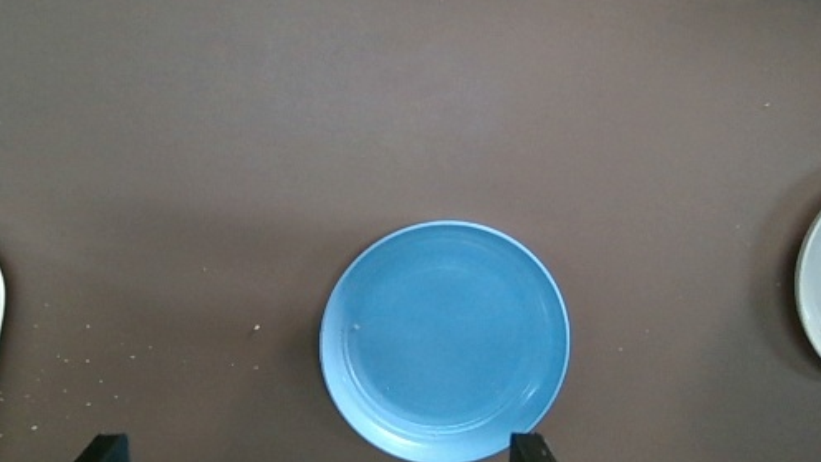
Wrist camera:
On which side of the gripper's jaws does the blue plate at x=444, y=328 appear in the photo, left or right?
right
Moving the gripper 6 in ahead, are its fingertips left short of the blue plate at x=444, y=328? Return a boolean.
true
